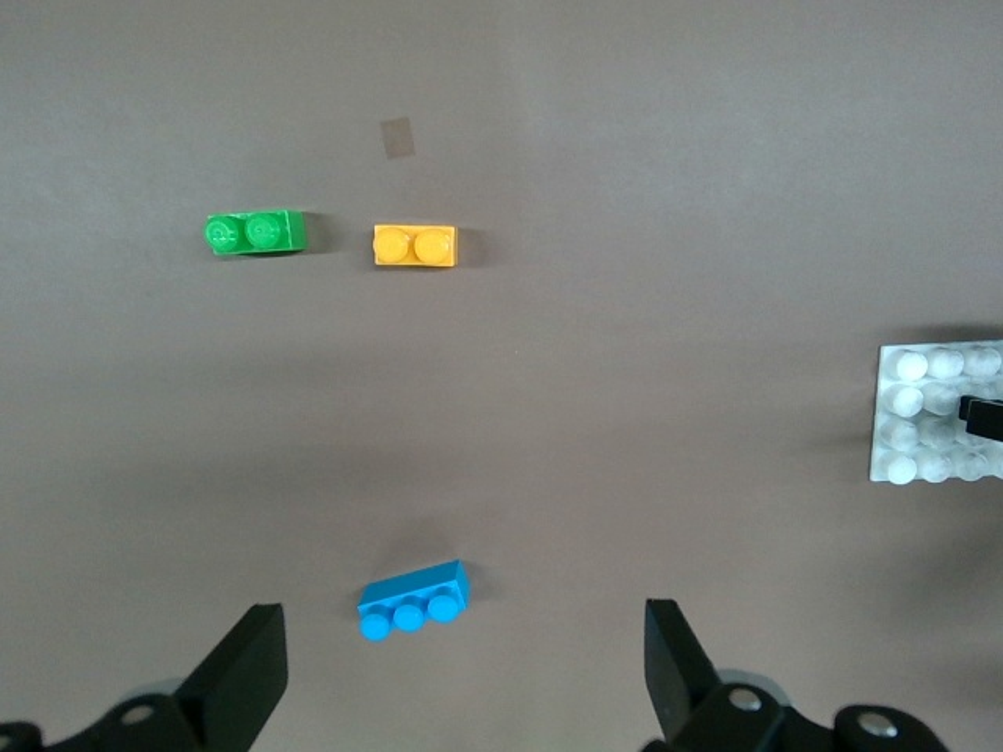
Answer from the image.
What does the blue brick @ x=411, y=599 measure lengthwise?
It's 101 mm long.

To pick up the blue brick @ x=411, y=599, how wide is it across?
That'd be about 52 mm.

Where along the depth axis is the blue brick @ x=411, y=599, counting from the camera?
About 547 mm from the camera.

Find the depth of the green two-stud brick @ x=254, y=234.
455 mm from the camera.

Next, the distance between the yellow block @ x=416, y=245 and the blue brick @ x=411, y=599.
Straight line: 312 mm.

